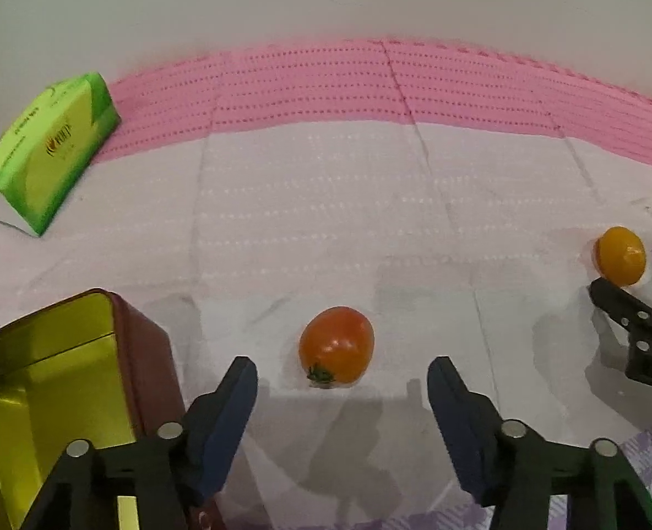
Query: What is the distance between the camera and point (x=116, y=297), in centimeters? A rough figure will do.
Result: 12 centimeters
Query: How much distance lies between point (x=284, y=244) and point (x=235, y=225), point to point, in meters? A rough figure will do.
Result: 0.03 meters
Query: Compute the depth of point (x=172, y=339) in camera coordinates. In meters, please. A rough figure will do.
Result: 0.16 meters
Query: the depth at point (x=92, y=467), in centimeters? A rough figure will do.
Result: 6 centimeters
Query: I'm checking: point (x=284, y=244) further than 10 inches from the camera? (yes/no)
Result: No
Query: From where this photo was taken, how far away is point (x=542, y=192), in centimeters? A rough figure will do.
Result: 20 centimeters
